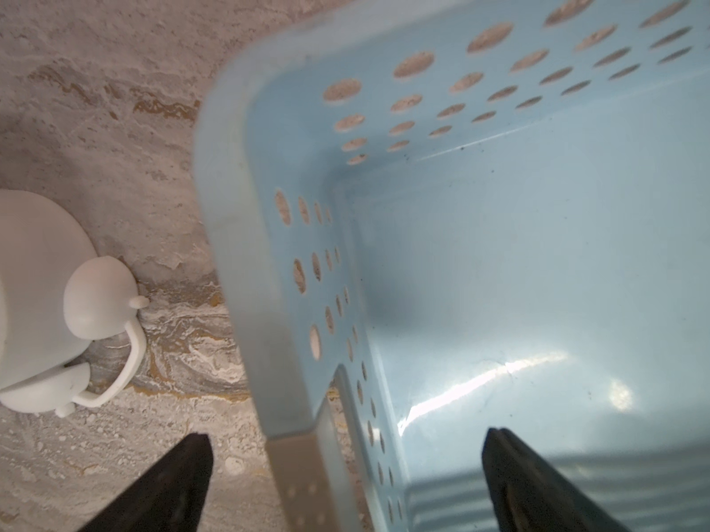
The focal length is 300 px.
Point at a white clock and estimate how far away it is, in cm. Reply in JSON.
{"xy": [28, 296], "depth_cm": 11.7}
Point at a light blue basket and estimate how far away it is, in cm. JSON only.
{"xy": [522, 261], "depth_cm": 12.6}
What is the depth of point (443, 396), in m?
0.14
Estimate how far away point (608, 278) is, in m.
0.12
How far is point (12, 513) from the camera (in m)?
0.17
